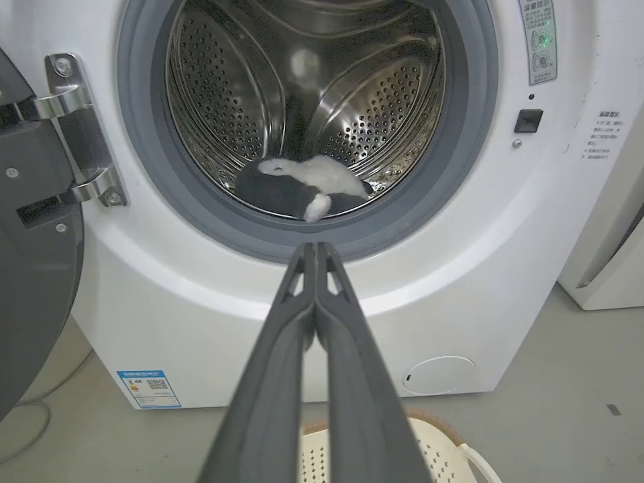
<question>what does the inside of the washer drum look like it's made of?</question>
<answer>shiny perforated metal</answer>
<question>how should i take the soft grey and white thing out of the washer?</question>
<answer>pinch a loose fold gently and lift it clear of the rim before pulling it out.</answer>
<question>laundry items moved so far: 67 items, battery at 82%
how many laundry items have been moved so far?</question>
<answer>67 items</answer>
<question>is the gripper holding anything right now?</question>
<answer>no, it's not holding anything</answer>
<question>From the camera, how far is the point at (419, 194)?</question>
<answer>~14.3 inches</answer>
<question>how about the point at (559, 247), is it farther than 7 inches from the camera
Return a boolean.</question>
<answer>True</answer>
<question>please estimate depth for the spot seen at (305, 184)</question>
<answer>~18.9 inches</answer>
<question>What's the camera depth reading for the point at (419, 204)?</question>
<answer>~14.0 inches</answer>
